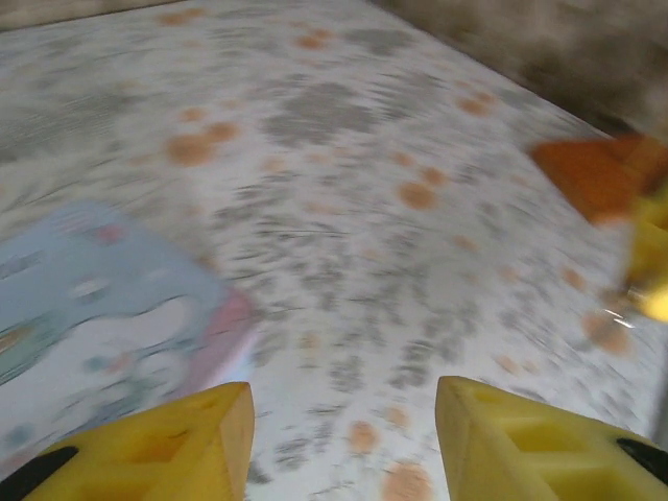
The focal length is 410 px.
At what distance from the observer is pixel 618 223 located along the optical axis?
17.25 inches

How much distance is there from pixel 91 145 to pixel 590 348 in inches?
18.01

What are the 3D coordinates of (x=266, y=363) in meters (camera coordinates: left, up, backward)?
(0.046, -0.074, -0.266)

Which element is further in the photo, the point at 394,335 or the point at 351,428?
the point at 394,335

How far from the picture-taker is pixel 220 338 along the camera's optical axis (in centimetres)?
19.2

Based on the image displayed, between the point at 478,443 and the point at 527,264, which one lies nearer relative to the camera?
the point at 478,443

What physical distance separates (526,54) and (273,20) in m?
0.392

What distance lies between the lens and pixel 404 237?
1.189 feet

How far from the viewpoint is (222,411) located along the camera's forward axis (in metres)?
0.073

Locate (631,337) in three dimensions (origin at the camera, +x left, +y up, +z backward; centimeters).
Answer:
(-24.9, -7.3, -34.1)

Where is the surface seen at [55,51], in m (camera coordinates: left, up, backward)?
(0.304, 0.215, -0.435)

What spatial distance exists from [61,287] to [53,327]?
0.82 inches

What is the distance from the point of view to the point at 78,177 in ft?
1.089

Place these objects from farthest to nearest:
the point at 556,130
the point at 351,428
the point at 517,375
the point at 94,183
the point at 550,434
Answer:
the point at 556,130, the point at 94,183, the point at 517,375, the point at 351,428, the point at 550,434

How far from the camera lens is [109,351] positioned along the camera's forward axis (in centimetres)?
17.8

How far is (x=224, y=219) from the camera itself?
335 millimetres

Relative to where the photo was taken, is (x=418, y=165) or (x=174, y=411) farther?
(x=418, y=165)

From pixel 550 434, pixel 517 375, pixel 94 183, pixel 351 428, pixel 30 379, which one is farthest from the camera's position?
pixel 94 183

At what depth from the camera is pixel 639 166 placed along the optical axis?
488mm

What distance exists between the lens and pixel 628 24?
0.529 m

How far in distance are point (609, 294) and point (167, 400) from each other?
37.5 centimetres

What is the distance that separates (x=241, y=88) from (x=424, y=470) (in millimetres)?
416

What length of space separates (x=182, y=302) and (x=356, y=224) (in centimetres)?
19.2
